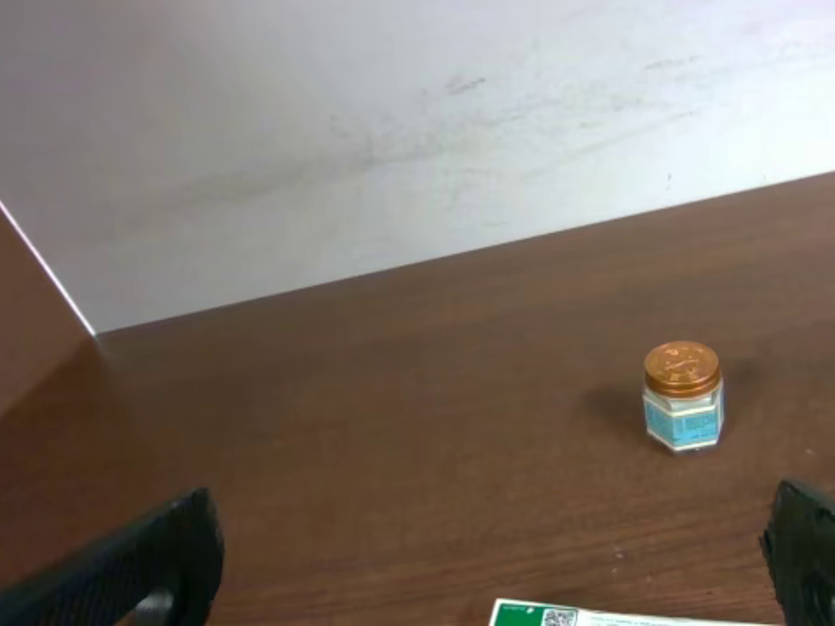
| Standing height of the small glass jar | 5cm |
